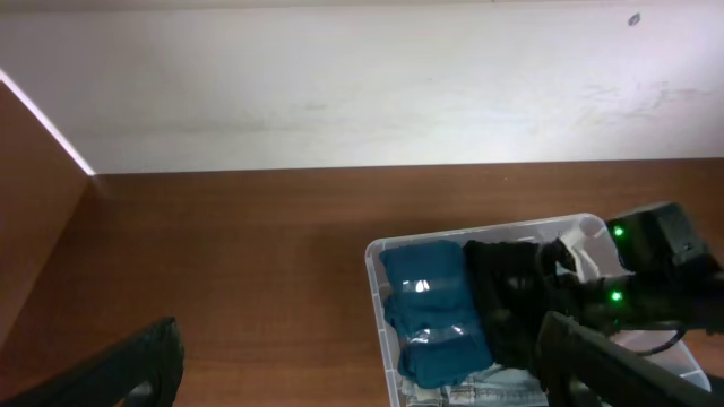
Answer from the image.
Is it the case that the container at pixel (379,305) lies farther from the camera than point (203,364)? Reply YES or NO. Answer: NO
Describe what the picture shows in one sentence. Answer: A clear plastic bin holding blue and black soft items sits on a brown wood-look surface near a pale wall, with a black robotic gripper with green lights reaching in from the right and dark gripper fingers at the bottom edge.
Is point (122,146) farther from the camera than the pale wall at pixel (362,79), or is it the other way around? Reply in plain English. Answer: Point (122,146), by depth.
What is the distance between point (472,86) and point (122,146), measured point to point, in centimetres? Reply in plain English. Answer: Looks like 72.0 cm.
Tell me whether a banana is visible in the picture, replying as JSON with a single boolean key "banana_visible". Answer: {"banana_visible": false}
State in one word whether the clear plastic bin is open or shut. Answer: Open
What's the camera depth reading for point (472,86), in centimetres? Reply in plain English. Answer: Somewhere near 67.8 cm.
